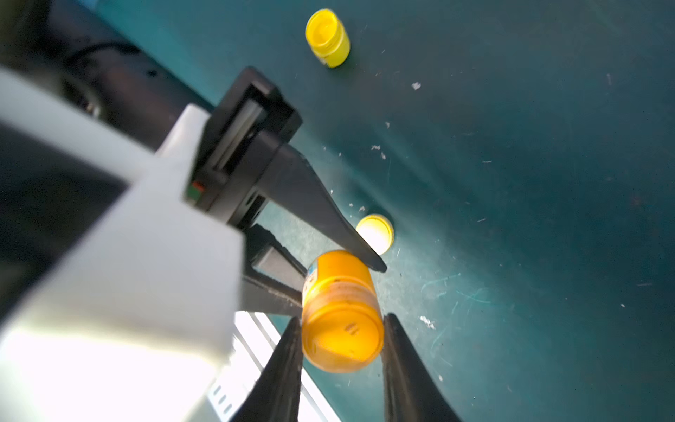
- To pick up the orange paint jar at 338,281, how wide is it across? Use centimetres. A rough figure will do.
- roughly 3 centimetres
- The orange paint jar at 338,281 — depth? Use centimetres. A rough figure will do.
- Somewhere near 10 centimetres.
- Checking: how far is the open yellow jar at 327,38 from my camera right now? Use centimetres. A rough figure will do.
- Somewhere near 21 centimetres.
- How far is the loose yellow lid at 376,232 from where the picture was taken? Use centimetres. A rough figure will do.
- The camera is 21 centimetres from the loose yellow lid at 376,232.
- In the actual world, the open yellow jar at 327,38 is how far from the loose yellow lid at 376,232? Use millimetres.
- Roughly 164 millimetres.
